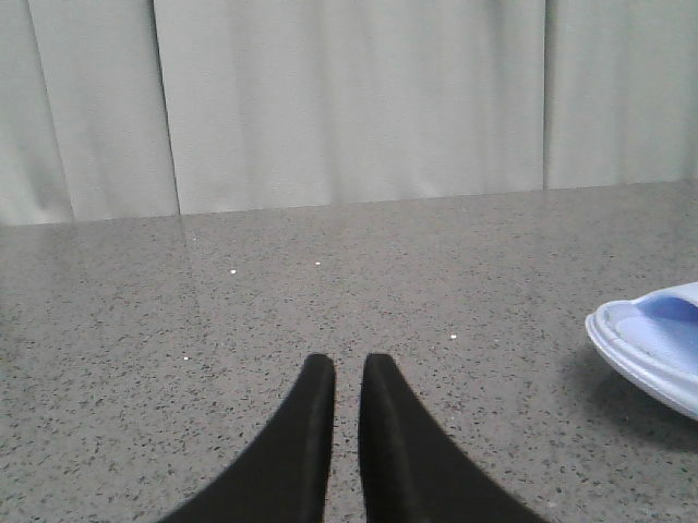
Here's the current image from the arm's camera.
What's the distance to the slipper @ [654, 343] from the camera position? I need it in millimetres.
The camera is 266 mm from the slipper @ [654, 343].

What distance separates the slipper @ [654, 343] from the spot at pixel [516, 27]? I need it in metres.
~0.428 m

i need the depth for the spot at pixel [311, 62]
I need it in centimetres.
58.1 cm from the camera.

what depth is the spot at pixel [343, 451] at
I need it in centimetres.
Maybe 24.6 cm.

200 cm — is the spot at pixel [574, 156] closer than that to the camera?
Yep

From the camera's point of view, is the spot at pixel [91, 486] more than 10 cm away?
Yep

